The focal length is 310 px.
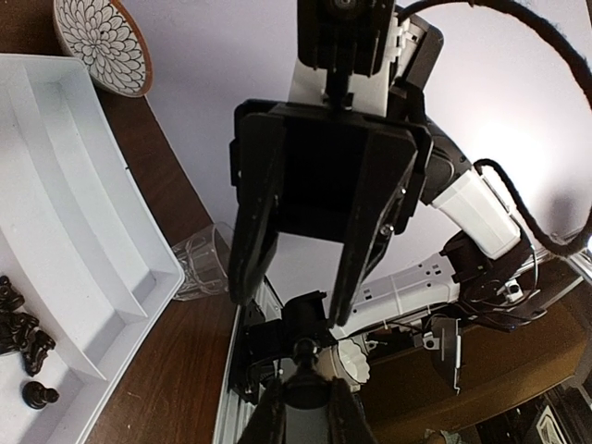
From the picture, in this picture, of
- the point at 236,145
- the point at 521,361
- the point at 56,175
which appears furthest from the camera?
the point at 521,361

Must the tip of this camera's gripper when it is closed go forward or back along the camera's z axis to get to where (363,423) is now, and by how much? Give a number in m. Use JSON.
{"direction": "back", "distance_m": 0.027}

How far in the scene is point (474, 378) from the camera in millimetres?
2246

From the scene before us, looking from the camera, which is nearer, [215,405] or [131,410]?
[131,410]

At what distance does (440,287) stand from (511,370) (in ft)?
8.59

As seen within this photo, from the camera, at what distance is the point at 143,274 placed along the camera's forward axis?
311 millimetres

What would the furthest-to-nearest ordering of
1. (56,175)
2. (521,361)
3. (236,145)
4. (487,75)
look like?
(521,361) > (487,75) > (56,175) > (236,145)

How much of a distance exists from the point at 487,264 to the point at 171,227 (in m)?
0.43

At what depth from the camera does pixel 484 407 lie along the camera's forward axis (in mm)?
2114

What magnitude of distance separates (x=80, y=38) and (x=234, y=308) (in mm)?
468

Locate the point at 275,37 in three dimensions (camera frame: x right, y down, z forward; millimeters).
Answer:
(-46, -317, 443)

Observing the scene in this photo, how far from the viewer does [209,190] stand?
22.18 inches

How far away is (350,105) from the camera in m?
0.15

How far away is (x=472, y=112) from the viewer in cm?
48.5

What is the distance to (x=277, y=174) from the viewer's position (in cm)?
12.0

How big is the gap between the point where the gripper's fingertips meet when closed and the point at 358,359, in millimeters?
764

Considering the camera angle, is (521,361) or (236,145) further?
(521,361)

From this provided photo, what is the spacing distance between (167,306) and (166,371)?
3.13 inches

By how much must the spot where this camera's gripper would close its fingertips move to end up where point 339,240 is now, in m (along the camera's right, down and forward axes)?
(0.018, -0.048, 0.074)

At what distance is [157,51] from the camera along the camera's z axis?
44.3 cm

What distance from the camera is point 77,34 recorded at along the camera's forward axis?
26.8 cm

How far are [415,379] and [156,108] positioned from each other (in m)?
3.00

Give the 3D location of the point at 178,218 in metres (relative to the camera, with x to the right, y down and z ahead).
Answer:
(-0.182, -0.018, 0.431)

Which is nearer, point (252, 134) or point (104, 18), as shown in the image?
point (252, 134)

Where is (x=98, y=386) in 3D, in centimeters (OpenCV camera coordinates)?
(-14.9, 11.3, 17.3)

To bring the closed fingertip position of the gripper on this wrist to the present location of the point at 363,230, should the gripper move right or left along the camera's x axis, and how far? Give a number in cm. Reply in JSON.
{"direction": "right", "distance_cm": 1.8}

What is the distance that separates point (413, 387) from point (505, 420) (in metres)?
2.49
